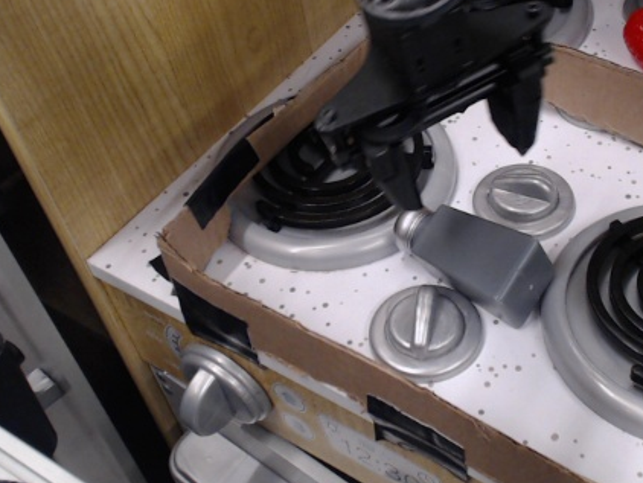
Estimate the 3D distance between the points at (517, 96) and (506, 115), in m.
0.024
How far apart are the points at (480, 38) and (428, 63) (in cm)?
3.1
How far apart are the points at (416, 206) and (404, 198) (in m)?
0.011
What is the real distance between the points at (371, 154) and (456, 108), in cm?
4.4
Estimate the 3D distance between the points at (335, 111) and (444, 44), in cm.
4.9
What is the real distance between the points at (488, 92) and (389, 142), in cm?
4.9
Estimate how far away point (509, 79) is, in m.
0.375
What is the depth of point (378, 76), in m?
0.363
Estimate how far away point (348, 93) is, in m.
0.360
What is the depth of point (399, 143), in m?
0.364
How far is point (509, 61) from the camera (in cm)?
37.7
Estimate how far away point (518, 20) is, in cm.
36.9
